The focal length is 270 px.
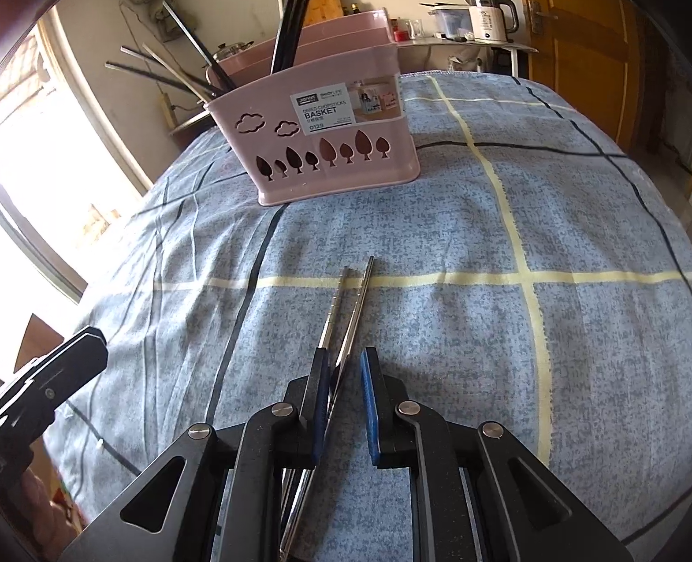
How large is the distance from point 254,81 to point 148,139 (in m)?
1.442

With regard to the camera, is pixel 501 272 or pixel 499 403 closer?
pixel 499 403

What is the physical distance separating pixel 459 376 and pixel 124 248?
0.425 m

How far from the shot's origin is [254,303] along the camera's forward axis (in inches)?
6.49

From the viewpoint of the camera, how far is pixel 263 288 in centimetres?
17.0

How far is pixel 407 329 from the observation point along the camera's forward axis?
129 mm

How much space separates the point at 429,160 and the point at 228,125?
165 mm

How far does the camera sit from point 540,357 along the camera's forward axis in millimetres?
99

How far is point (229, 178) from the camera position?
11.28 inches

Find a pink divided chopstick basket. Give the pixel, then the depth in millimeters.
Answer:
[266, 129], 174 millimeters

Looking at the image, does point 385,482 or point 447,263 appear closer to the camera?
point 385,482

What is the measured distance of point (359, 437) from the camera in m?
0.105

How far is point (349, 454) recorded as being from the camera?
10.2 centimetres

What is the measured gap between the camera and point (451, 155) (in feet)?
0.666

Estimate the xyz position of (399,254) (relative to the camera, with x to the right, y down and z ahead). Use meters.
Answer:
(0.031, -0.015, 0.157)

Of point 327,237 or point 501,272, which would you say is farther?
point 327,237

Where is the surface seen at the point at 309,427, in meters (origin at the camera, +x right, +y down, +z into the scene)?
(-0.011, 0.043, 0.071)

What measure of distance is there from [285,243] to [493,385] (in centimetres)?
15.4
